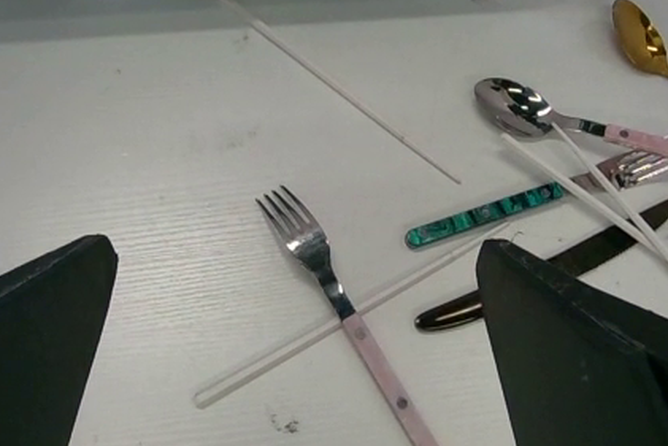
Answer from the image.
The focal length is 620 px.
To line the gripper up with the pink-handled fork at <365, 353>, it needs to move 3.3 cm to the right.
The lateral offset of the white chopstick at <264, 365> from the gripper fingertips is 2.7 cm to the left.
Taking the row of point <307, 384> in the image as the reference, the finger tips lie above it.
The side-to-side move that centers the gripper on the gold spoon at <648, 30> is 25.7 cm to the right.
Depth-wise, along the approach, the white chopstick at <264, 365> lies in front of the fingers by 6.5 cm.
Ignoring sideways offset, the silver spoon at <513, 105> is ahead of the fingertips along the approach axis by 23.7 cm.
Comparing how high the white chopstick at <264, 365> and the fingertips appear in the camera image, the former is lower.
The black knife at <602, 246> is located 33.1 cm from the end effector's fingertips.
